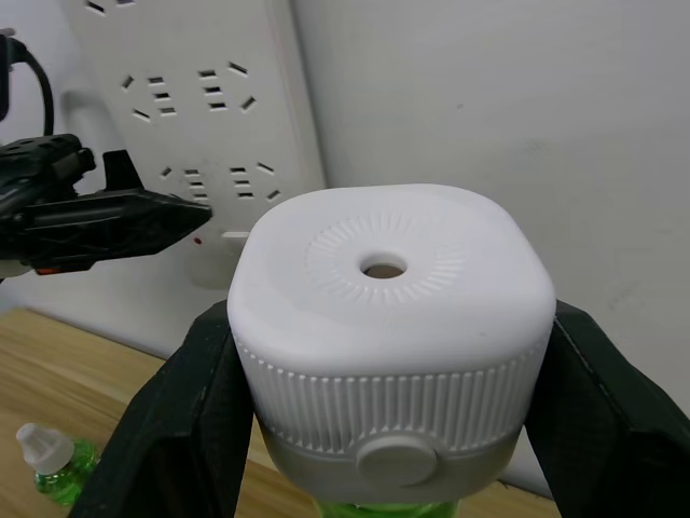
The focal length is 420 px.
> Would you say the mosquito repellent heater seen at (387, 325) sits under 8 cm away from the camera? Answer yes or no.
Yes.
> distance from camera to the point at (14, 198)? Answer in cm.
About 16.8 cm.
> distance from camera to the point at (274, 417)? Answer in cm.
About 6.9 cm.
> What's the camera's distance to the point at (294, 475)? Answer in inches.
About 3.0 in.
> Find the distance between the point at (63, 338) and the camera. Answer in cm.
About 51.6 cm.
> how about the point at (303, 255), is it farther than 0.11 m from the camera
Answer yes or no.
No.
